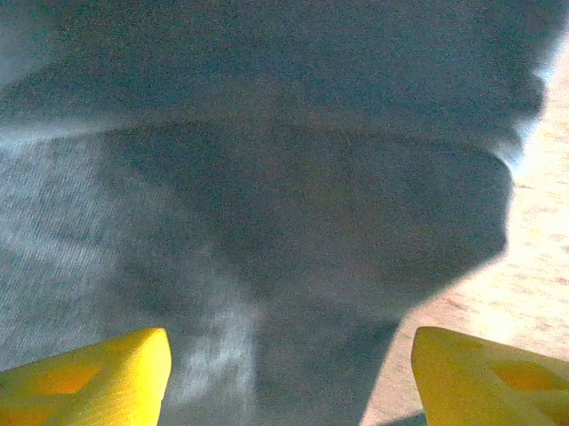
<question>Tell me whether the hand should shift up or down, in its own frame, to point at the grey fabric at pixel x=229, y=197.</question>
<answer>Go up.</answer>
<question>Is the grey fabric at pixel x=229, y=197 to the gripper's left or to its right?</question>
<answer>Left, that's it.</answer>
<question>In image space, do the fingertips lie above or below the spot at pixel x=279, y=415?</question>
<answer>The fingertips appear above the spot at pixel x=279, y=415 in the frame.</answer>
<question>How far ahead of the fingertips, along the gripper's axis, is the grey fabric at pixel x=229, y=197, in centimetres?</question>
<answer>Approximately 4.4 cm.</answer>
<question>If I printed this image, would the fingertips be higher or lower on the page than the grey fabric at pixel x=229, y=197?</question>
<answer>In the image, the fingertips appear lower than the grey fabric at pixel x=229, y=197.</answer>
